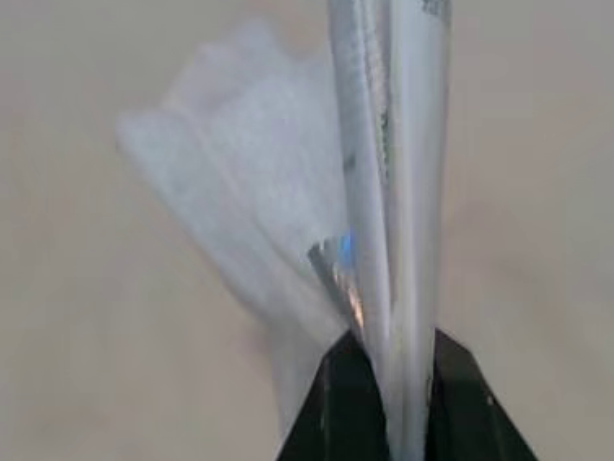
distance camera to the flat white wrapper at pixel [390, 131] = 85 millimeters.
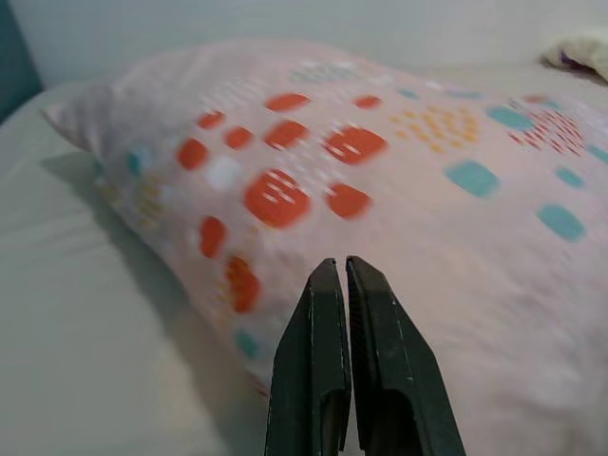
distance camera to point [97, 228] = 461 millimeters.
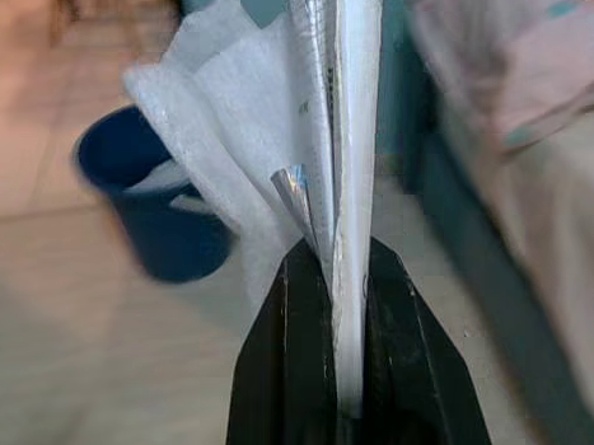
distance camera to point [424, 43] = 856 millimeters.
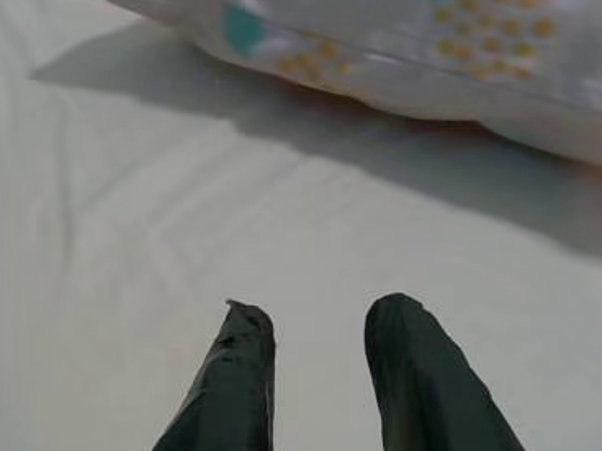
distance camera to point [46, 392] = 327 millimeters.
